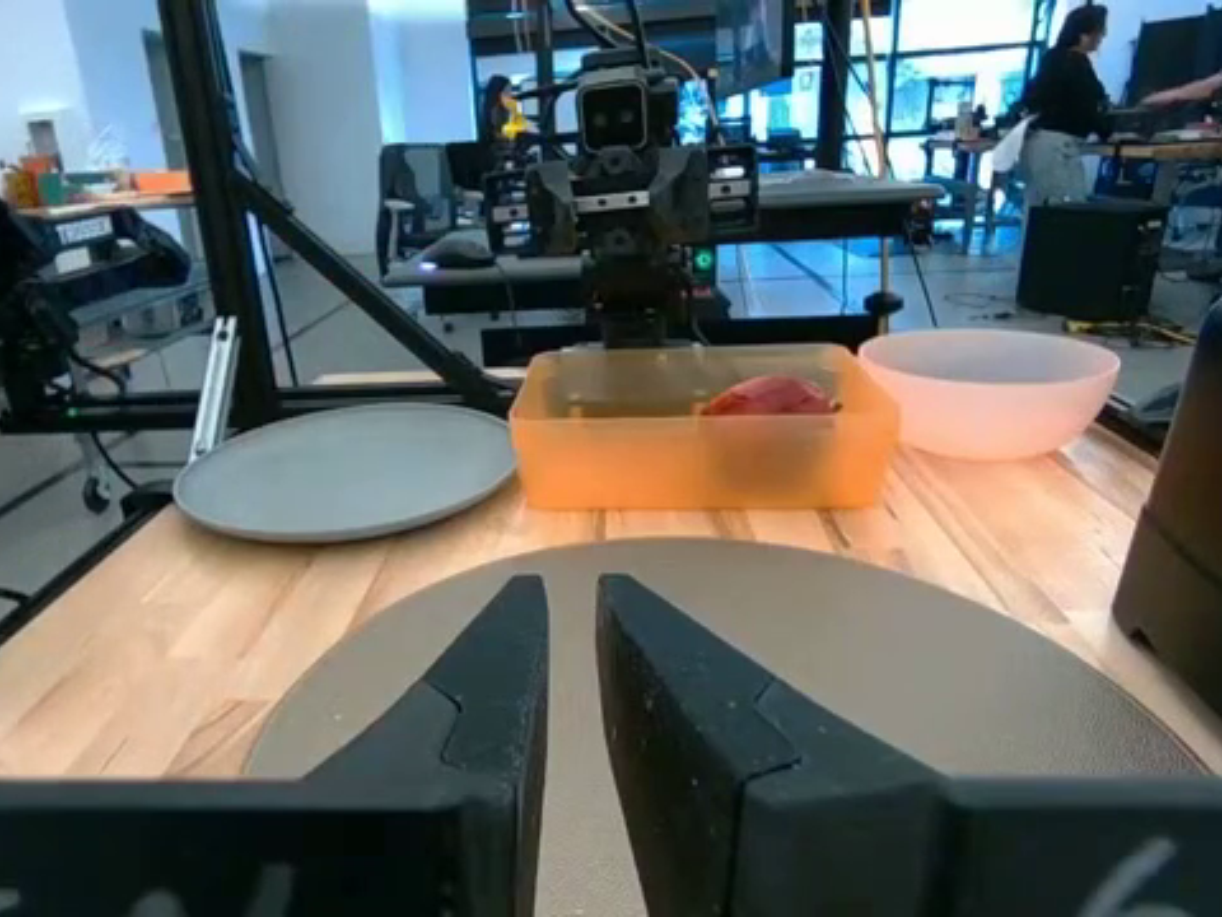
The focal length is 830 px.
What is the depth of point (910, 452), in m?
0.625
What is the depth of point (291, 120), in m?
5.301
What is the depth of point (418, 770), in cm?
5.9
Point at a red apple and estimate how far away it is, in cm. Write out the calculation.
Pixel: (767, 393)
Edges: (716, 396), (831, 396)
Size in the image = 831 − 716 = 115 px
True size ≈ 7.9 cm
Distance = focal length × true size ÷ size in the image = 830 × 7.9 ÷ 115 = 57.0 cm
